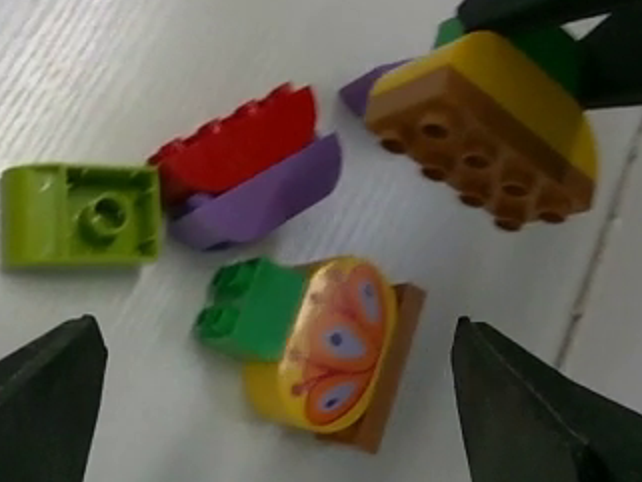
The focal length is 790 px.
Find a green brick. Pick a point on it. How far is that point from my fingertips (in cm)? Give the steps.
Where the fingertips would meet: at (273, 340), depth ≈ 14.9 cm
Green brick: at (247, 321), depth ≈ 26.1 cm
Forward = object depth − fingertip depth = 26.1 − 14.9 = 11.2 cm
Right of the fingertips ≈ -1.4 cm
Down from the fingertips ≈ 0.8 cm
Distance = √(forward² + right² + down²) = √(11.2² + (-1.4)² + 0.8²) = 11.3 cm
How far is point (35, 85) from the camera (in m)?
0.27
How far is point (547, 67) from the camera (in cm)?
22.0
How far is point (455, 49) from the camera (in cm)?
19.9
